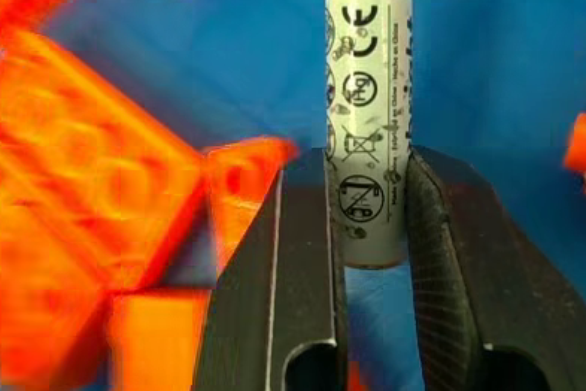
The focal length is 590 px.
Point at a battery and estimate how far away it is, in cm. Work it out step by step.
Location: (369, 3)
Edges: (328, 119), (410, 119)
Size in pixels = 410 − 328 = 82 px
Physical size ≈ 1.3 cm
Distance from the camera = focal length × physical size ÷ size in pixels = 590 × 1.3 ÷ 82 = 9.4 cm
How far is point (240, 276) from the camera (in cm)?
6.7
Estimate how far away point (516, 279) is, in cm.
6.5
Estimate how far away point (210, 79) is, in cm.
13.4
